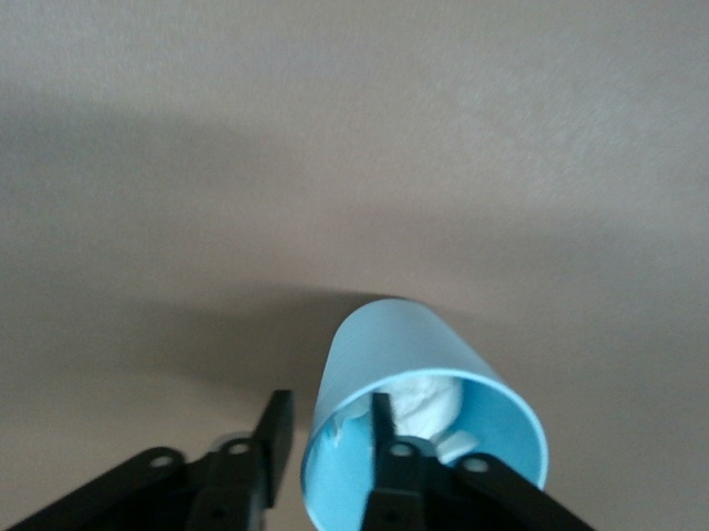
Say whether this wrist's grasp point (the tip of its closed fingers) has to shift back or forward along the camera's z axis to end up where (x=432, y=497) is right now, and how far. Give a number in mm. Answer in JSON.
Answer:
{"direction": "back", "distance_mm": 57}

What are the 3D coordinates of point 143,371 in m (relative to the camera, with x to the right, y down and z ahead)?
(-0.102, 0.048, 0.203)

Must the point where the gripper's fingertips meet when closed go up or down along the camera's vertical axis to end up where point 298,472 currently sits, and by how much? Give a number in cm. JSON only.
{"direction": "down", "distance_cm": 4.6}

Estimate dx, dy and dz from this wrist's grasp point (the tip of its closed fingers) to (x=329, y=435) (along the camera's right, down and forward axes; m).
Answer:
(-0.001, 0.003, 0.005)

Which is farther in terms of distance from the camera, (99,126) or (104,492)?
(99,126)

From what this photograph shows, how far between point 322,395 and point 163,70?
13.7cm

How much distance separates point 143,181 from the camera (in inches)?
6.97

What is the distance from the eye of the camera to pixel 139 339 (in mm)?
198

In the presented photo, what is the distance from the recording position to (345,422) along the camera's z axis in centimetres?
18.9

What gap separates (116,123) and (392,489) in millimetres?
167

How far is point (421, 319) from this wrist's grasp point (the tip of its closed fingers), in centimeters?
5.7

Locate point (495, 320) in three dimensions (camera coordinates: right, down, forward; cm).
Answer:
(6.5, 2.4, 20.3)

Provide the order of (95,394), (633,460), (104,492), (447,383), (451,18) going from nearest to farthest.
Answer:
(104,492), (451,18), (447,383), (95,394), (633,460)

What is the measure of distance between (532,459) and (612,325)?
0.104m

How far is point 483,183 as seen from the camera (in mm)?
184

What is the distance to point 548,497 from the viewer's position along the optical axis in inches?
3.92

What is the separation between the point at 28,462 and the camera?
21.5 cm

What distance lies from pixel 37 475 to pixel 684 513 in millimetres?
356

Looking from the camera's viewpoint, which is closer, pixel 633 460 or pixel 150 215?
pixel 150 215

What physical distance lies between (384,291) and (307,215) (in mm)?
49

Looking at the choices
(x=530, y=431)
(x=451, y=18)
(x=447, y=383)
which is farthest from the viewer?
(x=447, y=383)

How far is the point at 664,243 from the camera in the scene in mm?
196

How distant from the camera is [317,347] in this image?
204 mm

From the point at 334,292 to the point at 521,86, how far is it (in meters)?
0.117

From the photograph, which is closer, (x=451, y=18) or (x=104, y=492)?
(x=104, y=492)

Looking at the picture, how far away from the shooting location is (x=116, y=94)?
16.7 cm

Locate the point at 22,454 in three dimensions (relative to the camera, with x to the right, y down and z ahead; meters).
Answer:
(-0.168, 0.092, 0.214)
